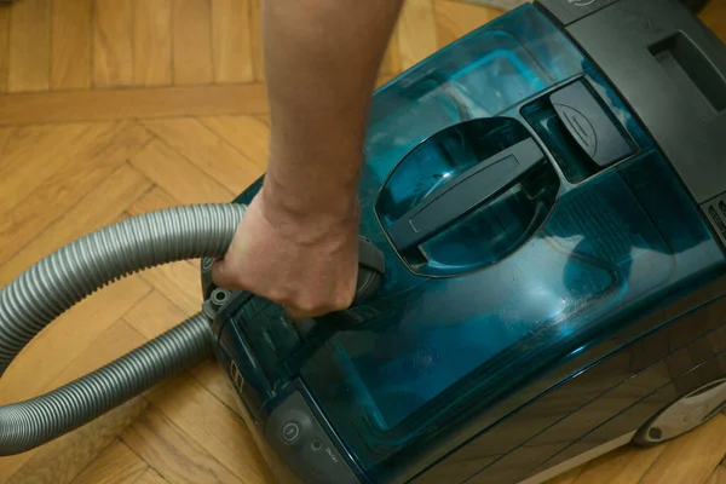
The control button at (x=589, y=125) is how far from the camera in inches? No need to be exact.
38 inches
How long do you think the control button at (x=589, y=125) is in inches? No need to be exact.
3 inches
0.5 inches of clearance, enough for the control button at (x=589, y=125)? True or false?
false
